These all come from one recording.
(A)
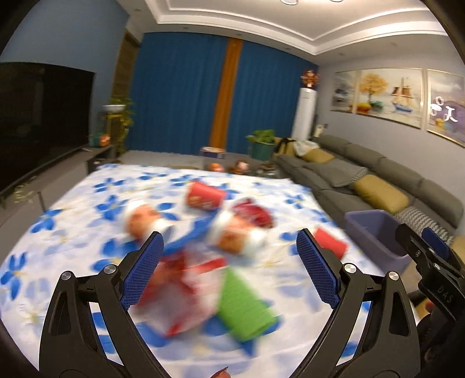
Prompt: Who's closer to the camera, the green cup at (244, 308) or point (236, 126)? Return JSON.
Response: {"estimate": "green cup at (244, 308)"}

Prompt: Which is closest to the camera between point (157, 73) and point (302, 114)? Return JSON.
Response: {"estimate": "point (157, 73)"}

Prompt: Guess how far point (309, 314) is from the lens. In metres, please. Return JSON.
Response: {"estimate_m": 0.19}

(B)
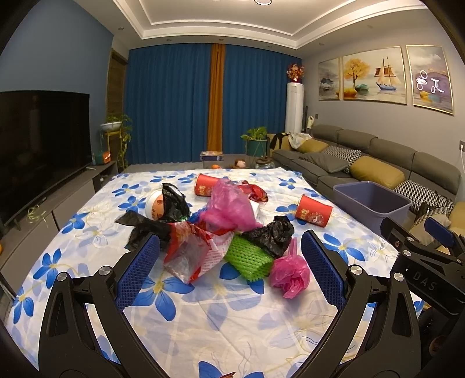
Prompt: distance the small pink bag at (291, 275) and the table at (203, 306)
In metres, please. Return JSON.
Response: {"estimate_m": 0.12}

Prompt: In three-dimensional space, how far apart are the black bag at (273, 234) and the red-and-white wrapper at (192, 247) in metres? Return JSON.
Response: {"estimate_m": 0.13}

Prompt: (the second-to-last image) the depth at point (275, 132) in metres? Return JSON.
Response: {"estimate_m": 3.35}

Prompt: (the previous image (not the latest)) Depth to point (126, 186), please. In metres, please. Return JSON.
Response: {"estimate_m": 0.45}

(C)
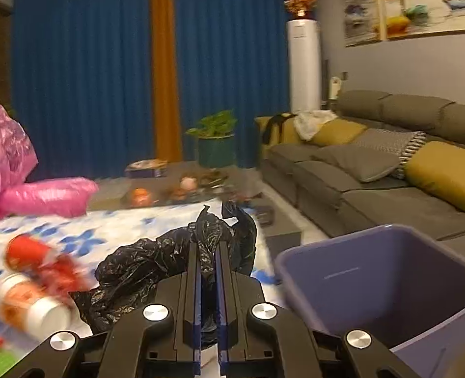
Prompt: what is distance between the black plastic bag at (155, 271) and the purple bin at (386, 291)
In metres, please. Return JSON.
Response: {"estimate_m": 0.47}

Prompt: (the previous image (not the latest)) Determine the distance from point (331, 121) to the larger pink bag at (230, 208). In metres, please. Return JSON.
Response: {"estimate_m": 3.10}

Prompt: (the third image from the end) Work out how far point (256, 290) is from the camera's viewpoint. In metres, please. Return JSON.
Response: {"estimate_m": 0.23}

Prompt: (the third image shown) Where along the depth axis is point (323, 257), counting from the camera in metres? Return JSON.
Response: {"estimate_m": 0.43}

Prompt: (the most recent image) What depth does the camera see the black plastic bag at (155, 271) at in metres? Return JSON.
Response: {"estimate_m": 0.13}

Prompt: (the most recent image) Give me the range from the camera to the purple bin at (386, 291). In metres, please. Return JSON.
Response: {"estimate_m": 0.46}

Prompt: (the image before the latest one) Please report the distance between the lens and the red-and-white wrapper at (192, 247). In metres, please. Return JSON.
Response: {"estimate_m": 0.26}

